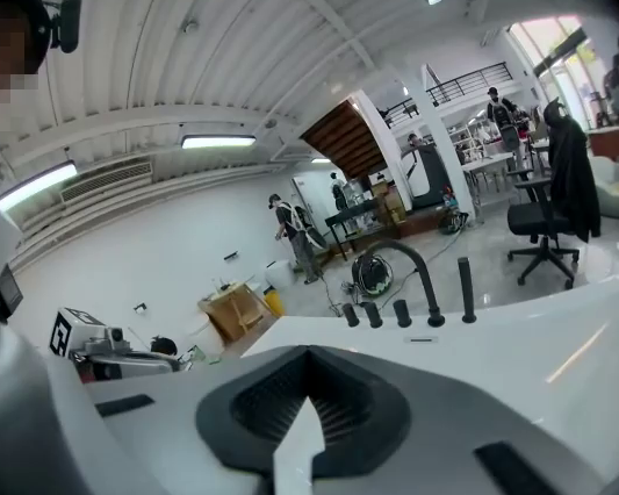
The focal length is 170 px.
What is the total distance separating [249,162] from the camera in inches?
136.56

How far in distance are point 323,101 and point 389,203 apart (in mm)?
2092

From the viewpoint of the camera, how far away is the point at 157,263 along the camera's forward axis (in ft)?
7.118

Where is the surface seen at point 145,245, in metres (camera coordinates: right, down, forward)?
(-2.521, -0.063, 2.092)

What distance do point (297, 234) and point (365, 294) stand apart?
156.1 cm

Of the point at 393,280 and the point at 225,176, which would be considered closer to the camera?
the point at 393,280

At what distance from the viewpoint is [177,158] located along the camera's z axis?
86.64 inches

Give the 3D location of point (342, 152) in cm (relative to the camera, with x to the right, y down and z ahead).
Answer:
(77.7, -227.1, 388.5)

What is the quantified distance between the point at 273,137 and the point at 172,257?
291.4 centimetres

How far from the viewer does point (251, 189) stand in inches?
148.68

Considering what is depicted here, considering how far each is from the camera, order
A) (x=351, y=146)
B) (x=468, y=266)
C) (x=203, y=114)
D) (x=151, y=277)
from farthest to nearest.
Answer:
(x=351, y=146)
(x=151, y=277)
(x=203, y=114)
(x=468, y=266)

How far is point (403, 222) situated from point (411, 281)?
4.737 ft

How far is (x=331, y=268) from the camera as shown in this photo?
3102 mm

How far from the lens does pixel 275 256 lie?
3.826 meters

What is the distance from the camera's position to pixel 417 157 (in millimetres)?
2494

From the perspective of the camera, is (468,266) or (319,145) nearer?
(468,266)

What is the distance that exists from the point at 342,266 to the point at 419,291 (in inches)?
64.64

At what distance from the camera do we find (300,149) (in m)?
3.979

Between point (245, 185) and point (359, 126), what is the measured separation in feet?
9.096

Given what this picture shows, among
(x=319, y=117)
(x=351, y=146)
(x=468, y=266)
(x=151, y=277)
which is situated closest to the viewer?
(x=468, y=266)

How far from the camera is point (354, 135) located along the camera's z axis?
11.129ft

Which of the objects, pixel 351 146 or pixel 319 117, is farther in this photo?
pixel 351 146

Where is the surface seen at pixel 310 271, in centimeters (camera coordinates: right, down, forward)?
(2.0, 40.7, 295.3)
